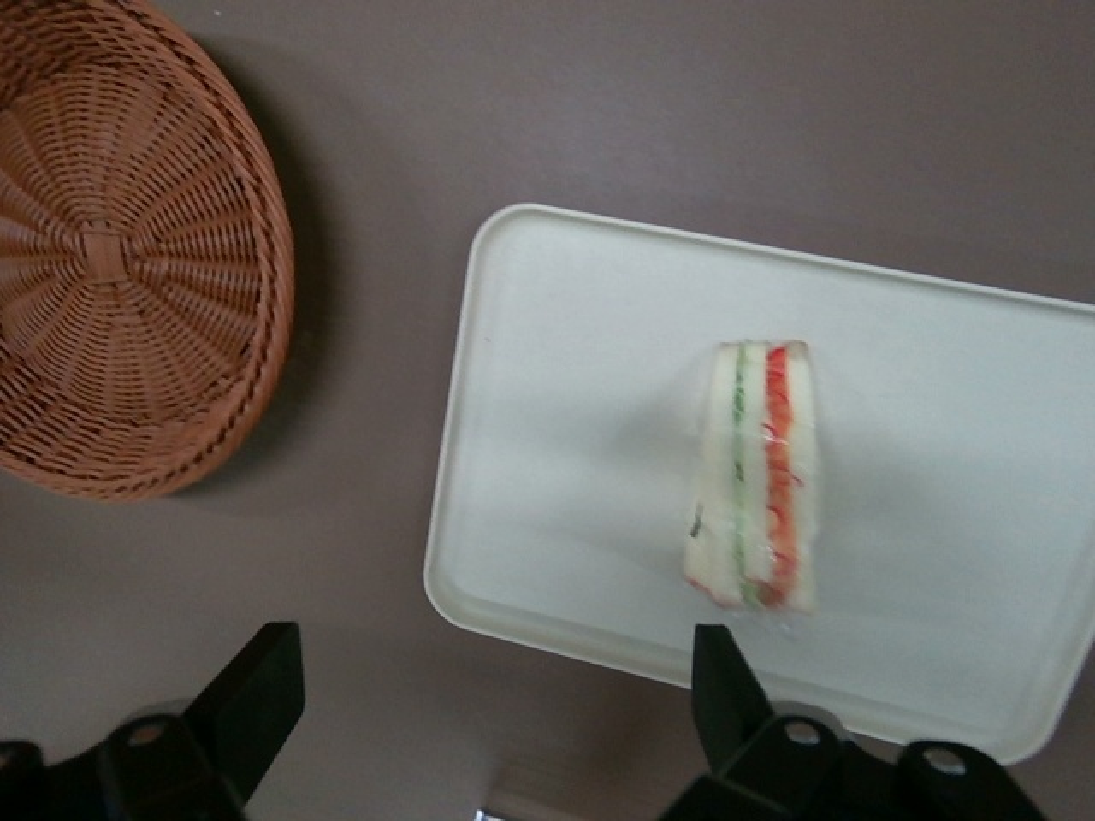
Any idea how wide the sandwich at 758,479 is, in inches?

Somewhere near 2.4 inches.

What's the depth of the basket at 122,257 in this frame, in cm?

Depth: 41.1 centimeters.

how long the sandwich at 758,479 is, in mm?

Maybe 145 millimeters.

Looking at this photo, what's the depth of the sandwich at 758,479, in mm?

Depth: 341 millimeters.

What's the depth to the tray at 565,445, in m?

0.399 meters.

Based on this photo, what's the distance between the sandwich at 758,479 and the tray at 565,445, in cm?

About 11.5 centimeters apart.

